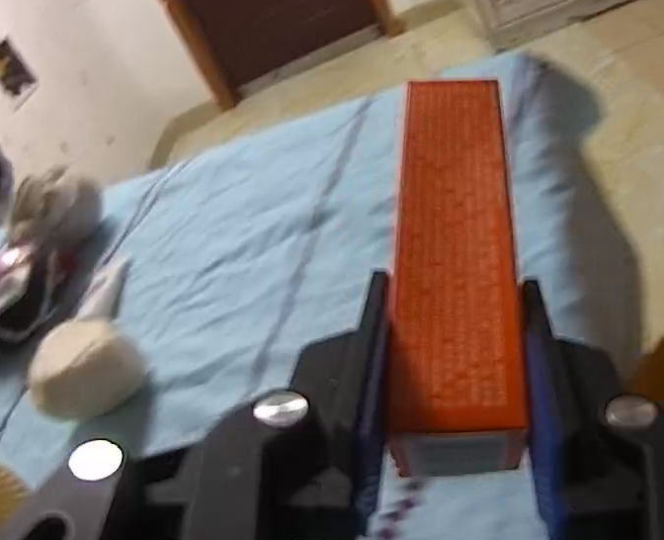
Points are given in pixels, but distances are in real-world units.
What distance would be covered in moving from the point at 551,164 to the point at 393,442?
18.8 centimetres

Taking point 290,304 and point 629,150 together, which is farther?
point 629,150

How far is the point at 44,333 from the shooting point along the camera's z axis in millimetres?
351

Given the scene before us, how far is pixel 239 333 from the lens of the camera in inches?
10.47

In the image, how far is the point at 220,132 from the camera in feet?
8.508

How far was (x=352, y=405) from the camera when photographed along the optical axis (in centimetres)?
8.7

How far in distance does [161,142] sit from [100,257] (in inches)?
96.63

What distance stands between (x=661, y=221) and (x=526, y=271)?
43.63 inches

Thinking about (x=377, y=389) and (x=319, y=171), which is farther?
(x=319, y=171)

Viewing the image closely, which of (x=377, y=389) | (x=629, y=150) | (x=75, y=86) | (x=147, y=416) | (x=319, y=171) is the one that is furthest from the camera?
(x=75, y=86)

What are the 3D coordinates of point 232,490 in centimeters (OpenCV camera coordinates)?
(-1.3, 2.8, 7.2)

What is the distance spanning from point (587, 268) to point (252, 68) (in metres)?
2.668

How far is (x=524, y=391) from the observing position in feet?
0.312

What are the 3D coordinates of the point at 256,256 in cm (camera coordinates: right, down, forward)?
(-3.7, -0.6, 30.1)

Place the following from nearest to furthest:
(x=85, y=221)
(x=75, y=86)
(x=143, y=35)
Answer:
(x=85, y=221), (x=75, y=86), (x=143, y=35)

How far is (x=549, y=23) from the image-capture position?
6.196ft

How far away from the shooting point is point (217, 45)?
2602 mm

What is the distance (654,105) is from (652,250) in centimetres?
52.3

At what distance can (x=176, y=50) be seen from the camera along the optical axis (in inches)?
101.84

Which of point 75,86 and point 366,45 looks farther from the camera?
point 366,45

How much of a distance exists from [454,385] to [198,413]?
165 millimetres

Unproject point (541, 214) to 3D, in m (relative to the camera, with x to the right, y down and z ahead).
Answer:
(0.082, -0.021, 0.229)

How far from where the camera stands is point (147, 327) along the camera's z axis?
304mm
